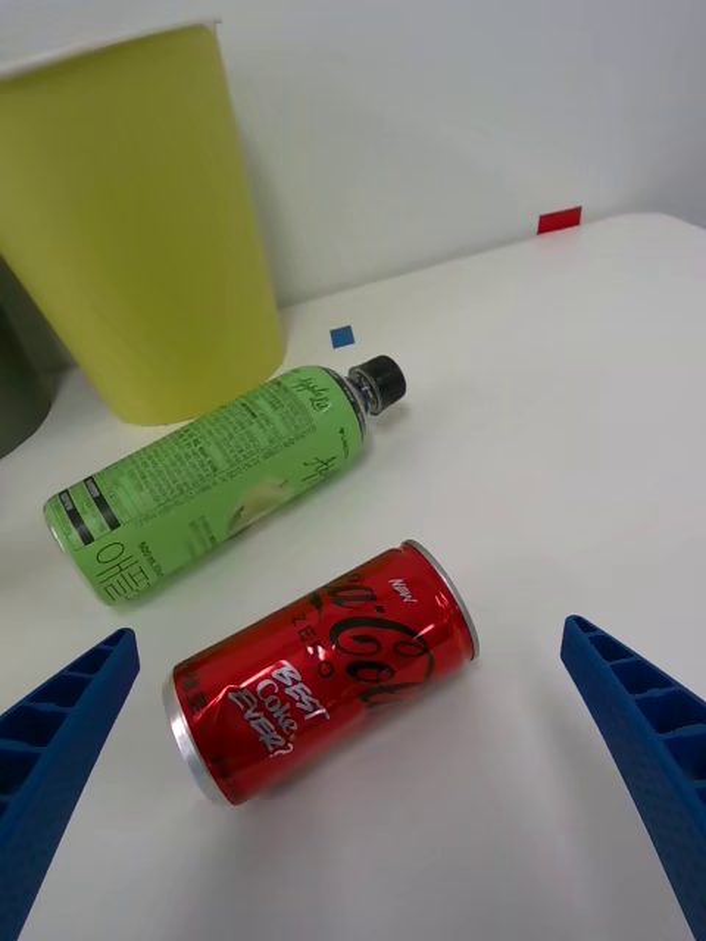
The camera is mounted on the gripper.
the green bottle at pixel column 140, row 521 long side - 8.0 inches.
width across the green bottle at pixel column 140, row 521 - 2.3 inches.
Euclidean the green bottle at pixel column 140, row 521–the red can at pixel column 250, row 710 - 4.8 inches.
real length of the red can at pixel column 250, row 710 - 4.1 inches.
